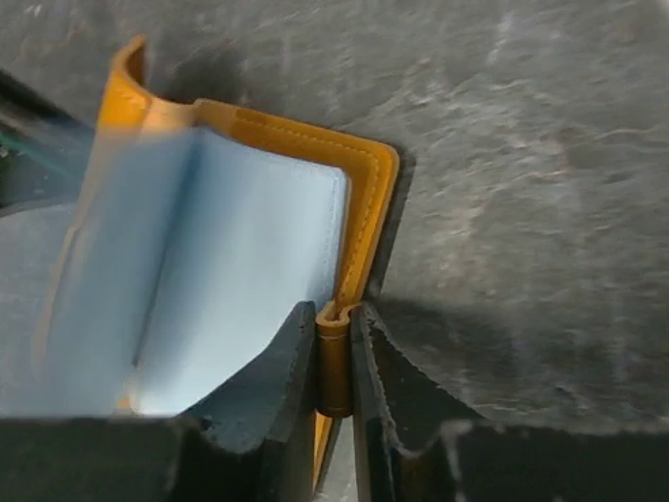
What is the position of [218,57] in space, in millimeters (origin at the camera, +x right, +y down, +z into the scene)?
(-36, -60, 182)

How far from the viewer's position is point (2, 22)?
0.250 metres

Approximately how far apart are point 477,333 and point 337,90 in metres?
0.074

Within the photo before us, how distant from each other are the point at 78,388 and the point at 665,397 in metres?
0.167

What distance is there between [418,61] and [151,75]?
99 millimetres

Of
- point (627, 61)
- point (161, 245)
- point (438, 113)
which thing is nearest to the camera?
point (627, 61)

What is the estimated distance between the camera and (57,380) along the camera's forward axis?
19.3 centimetres

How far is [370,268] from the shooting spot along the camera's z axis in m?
0.153

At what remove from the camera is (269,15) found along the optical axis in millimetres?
171

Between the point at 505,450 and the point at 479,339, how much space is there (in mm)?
108

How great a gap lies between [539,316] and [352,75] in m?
0.078

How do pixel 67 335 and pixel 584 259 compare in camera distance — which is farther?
pixel 67 335

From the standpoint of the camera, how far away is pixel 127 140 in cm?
17.7

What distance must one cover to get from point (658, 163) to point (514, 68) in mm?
38

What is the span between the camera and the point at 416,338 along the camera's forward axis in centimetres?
14.8

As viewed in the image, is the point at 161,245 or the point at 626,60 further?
the point at 161,245

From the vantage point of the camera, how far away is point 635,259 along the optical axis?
4.74 inches

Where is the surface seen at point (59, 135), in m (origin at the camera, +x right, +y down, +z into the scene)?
(-0.085, -0.036, 0.182)

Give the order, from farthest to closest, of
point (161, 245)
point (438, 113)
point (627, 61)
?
point (161, 245)
point (438, 113)
point (627, 61)

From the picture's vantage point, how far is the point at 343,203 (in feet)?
0.499

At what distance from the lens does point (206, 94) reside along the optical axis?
185mm

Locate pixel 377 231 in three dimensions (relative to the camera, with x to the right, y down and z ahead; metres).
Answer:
(0.011, -0.005, 0.150)
